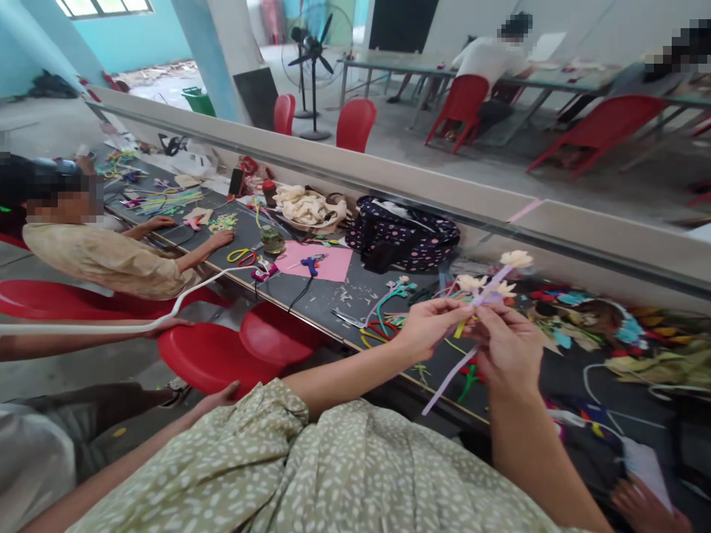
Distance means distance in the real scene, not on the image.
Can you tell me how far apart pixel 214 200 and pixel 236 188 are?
15.4 centimetres

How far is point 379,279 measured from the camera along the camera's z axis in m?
0.93

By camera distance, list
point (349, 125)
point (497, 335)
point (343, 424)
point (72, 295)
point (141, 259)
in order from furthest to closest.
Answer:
point (349, 125), point (72, 295), point (141, 259), point (497, 335), point (343, 424)

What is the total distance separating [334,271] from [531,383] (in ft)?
2.26

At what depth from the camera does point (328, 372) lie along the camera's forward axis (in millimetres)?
316

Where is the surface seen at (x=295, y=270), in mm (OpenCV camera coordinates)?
(-236, 20, 892)

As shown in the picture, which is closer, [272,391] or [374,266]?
[272,391]

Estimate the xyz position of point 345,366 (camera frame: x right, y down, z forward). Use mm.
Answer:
(-15, 179, 317)

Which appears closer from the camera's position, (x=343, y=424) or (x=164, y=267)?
(x=343, y=424)

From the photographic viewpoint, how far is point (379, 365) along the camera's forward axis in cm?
31.8

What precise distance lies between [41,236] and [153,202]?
1.947 feet

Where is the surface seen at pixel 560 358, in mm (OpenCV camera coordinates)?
(641, 394, 880)

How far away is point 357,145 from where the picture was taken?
1.91 meters

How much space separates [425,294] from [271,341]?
2.272ft

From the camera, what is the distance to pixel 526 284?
101.6cm

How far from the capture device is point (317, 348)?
1086mm

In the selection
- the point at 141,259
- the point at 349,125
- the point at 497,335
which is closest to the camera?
the point at 497,335

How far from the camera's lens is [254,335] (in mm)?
971

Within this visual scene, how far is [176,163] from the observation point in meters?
1.12

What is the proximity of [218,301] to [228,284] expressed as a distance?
166 mm

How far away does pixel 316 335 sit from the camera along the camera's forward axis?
1087 millimetres

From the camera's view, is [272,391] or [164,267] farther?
[164,267]

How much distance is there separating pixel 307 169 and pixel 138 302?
119.8 centimetres
